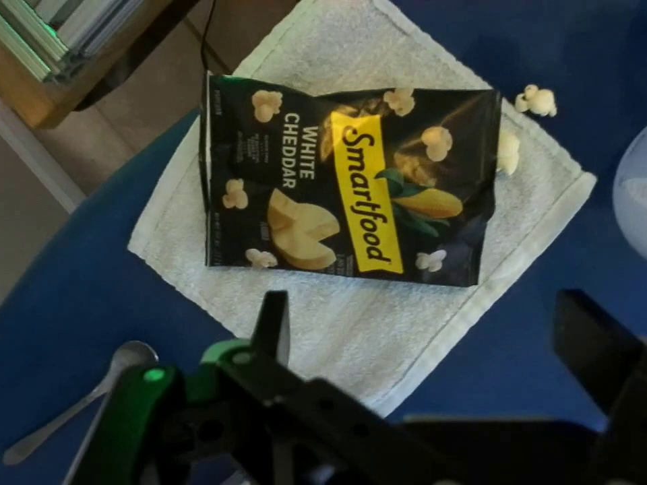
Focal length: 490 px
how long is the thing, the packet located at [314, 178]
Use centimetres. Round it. 18 centimetres
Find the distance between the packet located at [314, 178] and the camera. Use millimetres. 292 millimetres
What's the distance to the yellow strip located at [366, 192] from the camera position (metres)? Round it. 0.29 metres
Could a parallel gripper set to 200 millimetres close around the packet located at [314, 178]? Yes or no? Yes
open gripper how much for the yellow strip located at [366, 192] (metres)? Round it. 0.03 metres
